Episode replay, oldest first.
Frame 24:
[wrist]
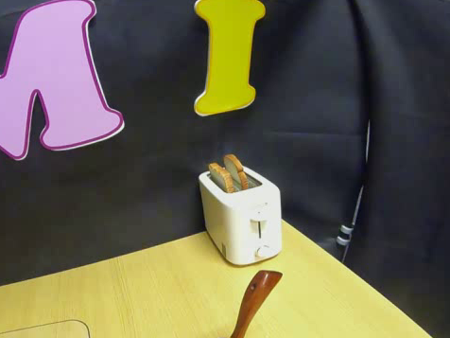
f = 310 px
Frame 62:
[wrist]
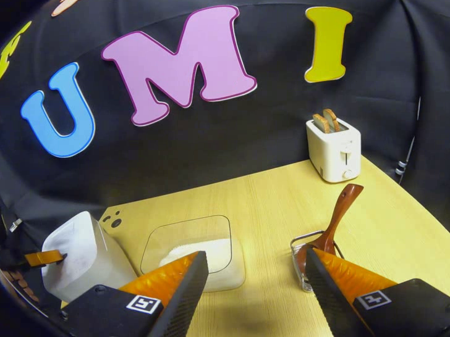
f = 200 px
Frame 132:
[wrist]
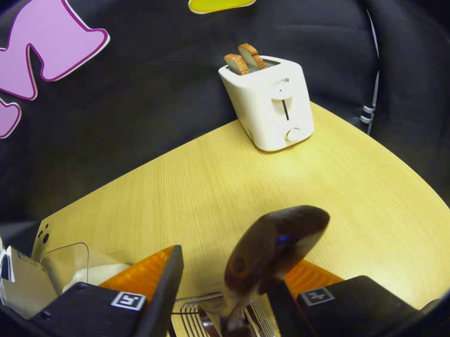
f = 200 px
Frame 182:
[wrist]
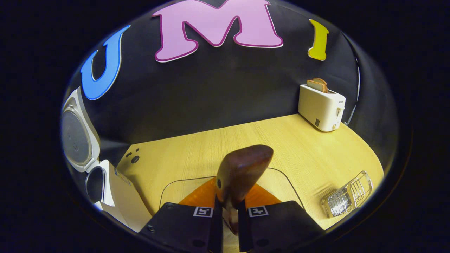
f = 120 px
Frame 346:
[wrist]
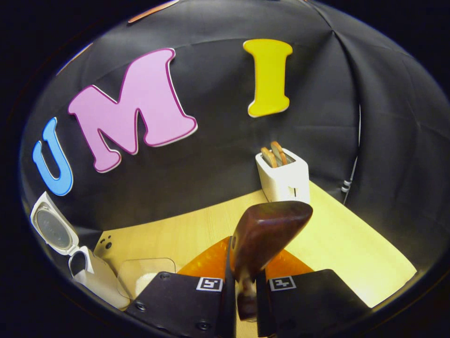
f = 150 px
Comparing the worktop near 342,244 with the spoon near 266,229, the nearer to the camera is the spoon.
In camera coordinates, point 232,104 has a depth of 38.8 centimeters.
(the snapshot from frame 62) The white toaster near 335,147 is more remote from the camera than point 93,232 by 13.2 centimeters.
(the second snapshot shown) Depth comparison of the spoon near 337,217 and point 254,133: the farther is point 254,133.
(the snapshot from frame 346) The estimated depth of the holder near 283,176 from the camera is 37.2 centimeters.
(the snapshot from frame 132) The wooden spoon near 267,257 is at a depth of 5.9 centimeters.
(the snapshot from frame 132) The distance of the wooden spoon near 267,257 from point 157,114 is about 41.6 centimeters.
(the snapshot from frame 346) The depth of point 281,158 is 44.9 centimeters.
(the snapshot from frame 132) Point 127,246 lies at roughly 31.1 centimeters from the camera.
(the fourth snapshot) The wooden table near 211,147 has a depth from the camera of 38.3 centimeters.
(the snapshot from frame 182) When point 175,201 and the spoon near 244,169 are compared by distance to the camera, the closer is the spoon near 244,169.
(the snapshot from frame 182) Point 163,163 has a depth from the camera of 34.2 centimeters.
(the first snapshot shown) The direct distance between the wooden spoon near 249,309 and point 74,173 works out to 41.4 centimeters.
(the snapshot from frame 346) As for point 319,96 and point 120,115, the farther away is point 319,96.
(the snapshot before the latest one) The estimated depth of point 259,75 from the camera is 31.5 centimeters.
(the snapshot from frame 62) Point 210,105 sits 51.6 centimeters from the camera.
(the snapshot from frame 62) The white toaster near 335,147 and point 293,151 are 21.3 centimeters apart.
